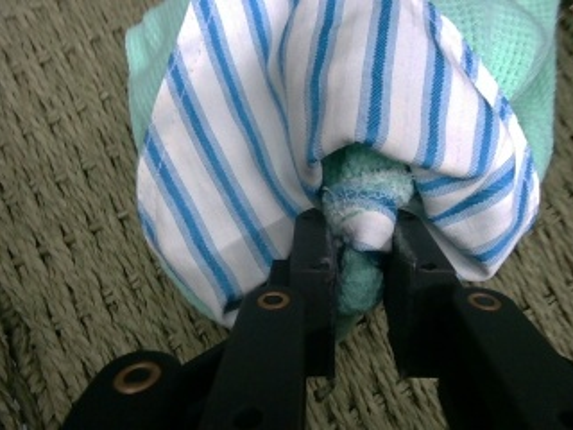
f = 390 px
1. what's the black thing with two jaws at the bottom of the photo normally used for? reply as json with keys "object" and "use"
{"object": "gripper", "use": "grasping and holding things"}
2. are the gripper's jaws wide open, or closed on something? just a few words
closed on something
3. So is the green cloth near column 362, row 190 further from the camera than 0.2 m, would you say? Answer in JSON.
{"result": false}
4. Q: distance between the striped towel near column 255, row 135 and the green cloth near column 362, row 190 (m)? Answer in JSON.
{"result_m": 0.031}
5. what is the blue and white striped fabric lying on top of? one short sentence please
the striped fabric is on top of a mint-green textured cloth.
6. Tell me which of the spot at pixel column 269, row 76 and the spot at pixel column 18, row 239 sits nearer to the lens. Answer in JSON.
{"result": "spot at pixel column 269, row 76"}
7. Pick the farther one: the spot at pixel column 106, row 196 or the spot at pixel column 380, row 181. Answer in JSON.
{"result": "spot at pixel column 106, row 196"}
